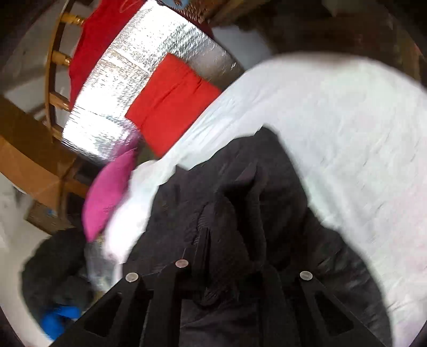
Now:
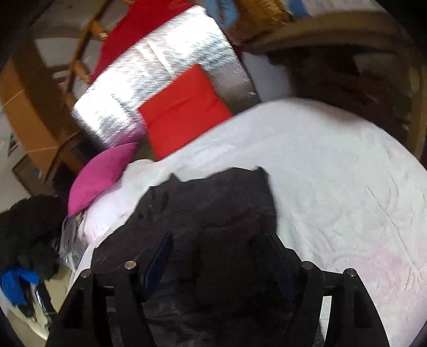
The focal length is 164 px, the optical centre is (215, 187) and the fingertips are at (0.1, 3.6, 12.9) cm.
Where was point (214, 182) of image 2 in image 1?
[222, 157]
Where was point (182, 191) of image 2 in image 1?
[191, 179]
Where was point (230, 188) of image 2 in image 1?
[240, 158]
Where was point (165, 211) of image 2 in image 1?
[180, 204]
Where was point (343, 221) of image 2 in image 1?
[374, 164]
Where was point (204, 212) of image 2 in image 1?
[220, 190]
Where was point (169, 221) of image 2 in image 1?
[188, 212]
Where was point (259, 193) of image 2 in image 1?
[273, 155]
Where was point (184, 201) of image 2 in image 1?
[196, 188]
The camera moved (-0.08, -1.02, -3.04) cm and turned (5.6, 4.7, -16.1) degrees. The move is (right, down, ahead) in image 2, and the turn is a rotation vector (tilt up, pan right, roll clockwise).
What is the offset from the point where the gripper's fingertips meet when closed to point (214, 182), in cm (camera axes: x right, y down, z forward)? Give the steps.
Match in image 1: (222, 157)
Lens distortion: small
Without the rotation = (222, 157) rotated by (-5.6, -4.7, 16.1) degrees = (214, 174)
Disparity in y = 174 − 182 = -8 px, too small to triangulate
Depth ≈ 32.6 cm
Right of the camera ≈ -0.4 cm
Down from the camera ≈ -1.0 cm
From the fingertips = (right, down, depth) − fingertips = (-0.4, -1.0, 32.6) − (0.1, 3.6, 12.9) = (-0.5, -4.6, 19.7) cm
Would closing now pinch that exact spot? no
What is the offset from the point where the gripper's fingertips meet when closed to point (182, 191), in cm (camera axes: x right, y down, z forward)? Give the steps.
Match in image 1: (191, 179)
Lens distortion: small
Without the rotation = (191, 179) rotated by (-5.6, -4.7, 16.1) degrees = (178, 187)
Disparity in x = 178 − 182 = -4 px, too small to triangulate
Depth ≈ 37.9 cm
Right of the camera ≈ -7.9 cm
Down from the camera ≈ 1.1 cm
From the fingertips = (right, down, depth) − fingertips = (-7.9, 1.1, 37.9) − (0.1, 3.6, 12.9) = (-8.0, -2.5, 25.0) cm
Would closing now pinch that exact spot? no
